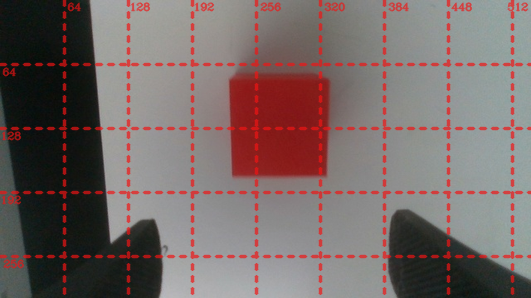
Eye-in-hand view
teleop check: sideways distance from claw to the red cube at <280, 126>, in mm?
right by 3 mm
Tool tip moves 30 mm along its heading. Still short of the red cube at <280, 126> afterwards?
yes
